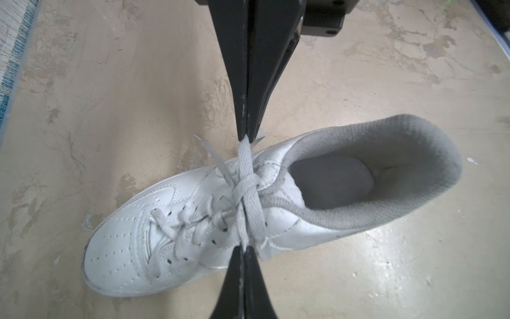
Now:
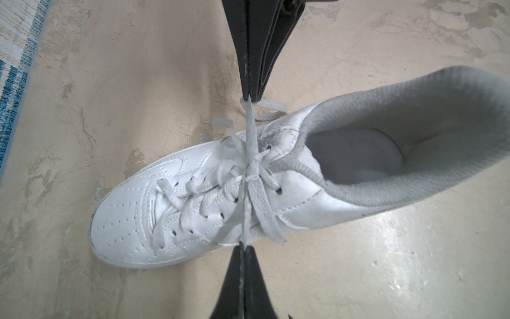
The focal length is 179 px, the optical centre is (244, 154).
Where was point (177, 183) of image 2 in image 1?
[170, 213]
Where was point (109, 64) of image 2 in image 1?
[97, 89]
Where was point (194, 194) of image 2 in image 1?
[186, 225]
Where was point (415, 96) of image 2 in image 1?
[376, 136]
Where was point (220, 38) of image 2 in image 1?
[207, 64]
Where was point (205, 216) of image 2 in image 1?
[198, 244]
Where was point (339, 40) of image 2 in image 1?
[317, 66]
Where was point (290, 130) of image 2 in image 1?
[272, 164]
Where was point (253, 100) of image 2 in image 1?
moved
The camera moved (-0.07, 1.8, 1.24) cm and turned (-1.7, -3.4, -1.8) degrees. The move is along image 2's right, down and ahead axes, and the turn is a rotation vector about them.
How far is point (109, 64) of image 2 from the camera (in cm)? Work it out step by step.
In image 1: (97, 89)
Lens distortion: small, but non-square pixels can throw off triangulation
Depth: about 26.3 cm
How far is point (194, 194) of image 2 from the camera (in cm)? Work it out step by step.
In image 1: (186, 225)
Lens distortion: small
With the camera's turn undone = (186, 225) rotated by (1.7, 3.4, 1.8) degrees = (196, 216)
Parallax in y = 216 - 194 = 22 px
Pixels from centre = 216 - 154 = 62 px
Depth = (focal length * move down - pixels from centre * move ahead) / parallax = (179 * 1.8 - 62 * 1.24) / 22 = (322.2 - 76.88) / 22 = 245.32 / 22 = 11.2 cm
